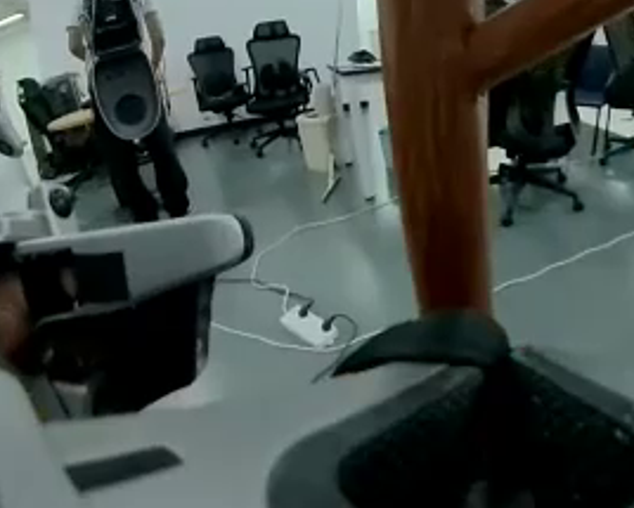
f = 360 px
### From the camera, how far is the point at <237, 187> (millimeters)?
I'd estimate 2876 mm.

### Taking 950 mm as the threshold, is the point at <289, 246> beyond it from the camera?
yep

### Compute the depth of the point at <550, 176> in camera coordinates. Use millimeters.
Roughly 1773 mm.

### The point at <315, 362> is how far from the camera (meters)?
It's 1.335 m away.

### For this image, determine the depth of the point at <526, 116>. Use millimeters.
Looks like 1287 mm.

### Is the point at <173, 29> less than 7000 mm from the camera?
yep

